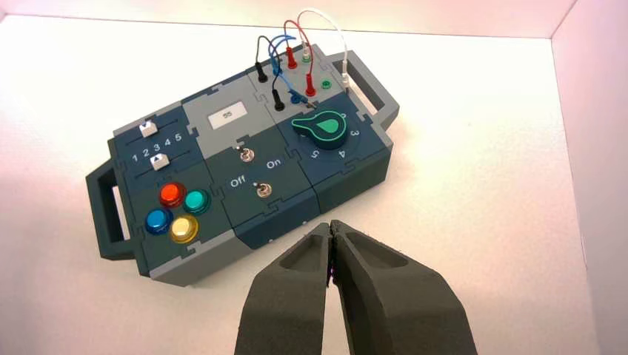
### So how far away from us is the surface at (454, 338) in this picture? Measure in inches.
approximately 2.8 in

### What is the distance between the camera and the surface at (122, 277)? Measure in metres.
approximately 0.423 m

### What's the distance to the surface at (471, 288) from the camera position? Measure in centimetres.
approximately 37.0 cm

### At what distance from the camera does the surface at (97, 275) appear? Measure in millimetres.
approximately 428 mm

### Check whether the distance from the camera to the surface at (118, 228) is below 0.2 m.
no

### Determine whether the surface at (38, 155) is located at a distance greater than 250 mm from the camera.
yes

